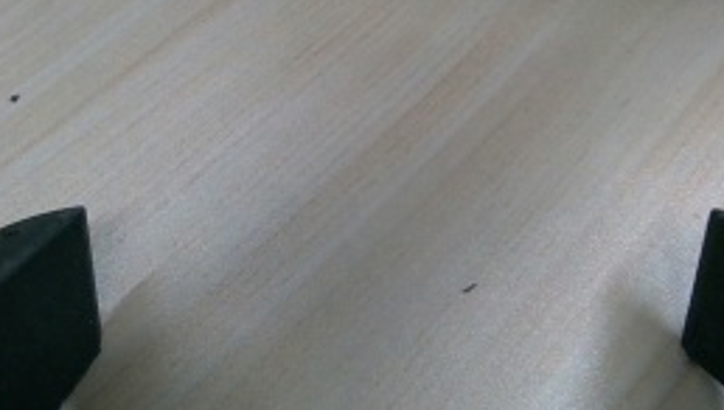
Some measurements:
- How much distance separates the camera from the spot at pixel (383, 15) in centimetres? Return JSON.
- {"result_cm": 12.8}
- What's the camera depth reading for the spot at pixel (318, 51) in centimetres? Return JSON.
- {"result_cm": 12.3}
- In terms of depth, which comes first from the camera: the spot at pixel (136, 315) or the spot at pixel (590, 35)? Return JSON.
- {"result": "spot at pixel (136, 315)"}
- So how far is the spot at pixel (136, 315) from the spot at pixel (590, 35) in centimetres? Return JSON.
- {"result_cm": 10.4}
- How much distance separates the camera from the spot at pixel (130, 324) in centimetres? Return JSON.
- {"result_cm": 9.9}
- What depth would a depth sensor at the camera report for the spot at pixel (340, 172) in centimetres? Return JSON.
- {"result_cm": 11.2}
